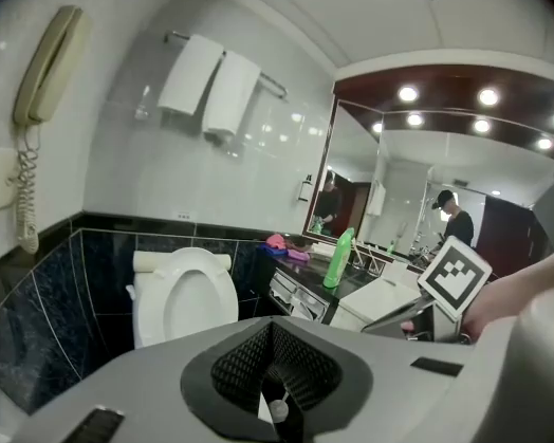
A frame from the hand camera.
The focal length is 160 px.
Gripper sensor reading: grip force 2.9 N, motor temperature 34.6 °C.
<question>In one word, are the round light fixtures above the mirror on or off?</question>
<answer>On</answer>
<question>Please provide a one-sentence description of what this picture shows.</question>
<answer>The picture shows a bathroom with a white toilet, white towels hanging on a rail, a green bottle on a dark counter, and a large mirror reflecting a person in a dark cap.</answer>
<question>Range to the spot at pixel (200,348)? Give it in meters.</question>
<answer>0.059</answer>
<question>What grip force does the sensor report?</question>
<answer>2.9 N</answer>
<question>Distance of the toilet located at (184,296) from the lens? Give it in meters.</question>
<answer>0.462</answer>
<question>Please report the distance between the lens and the spot at pixel (155,147). Give it in meters.</question>
<answer>0.480</answer>
<question>Out of the spot at pixel (224,222) and the spot at pixel (178,298), which is closer in?</question>
<answer>spot at pixel (178,298)</answer>
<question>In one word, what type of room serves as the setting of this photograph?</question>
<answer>Bathroom</answer>
